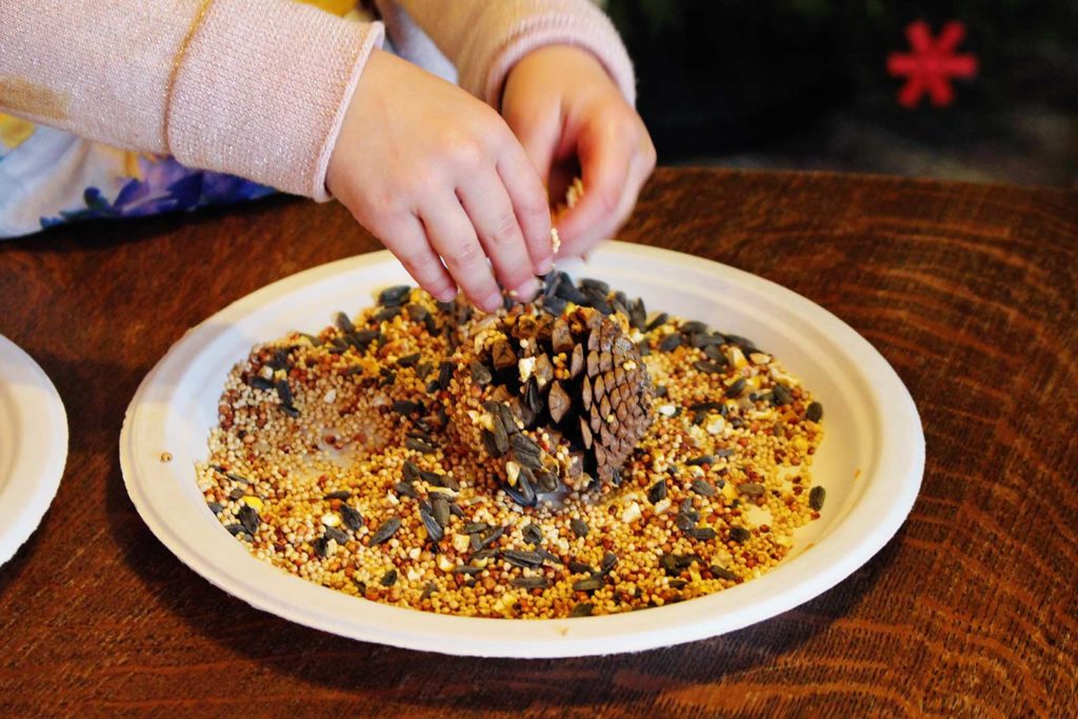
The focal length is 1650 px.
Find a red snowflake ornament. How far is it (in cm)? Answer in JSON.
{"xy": [931, 63], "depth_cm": 96.0}
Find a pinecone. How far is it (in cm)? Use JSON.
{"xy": [555, 392], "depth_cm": 43.5}
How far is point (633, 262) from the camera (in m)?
0.52
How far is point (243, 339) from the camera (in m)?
0.49
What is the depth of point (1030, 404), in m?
0.47
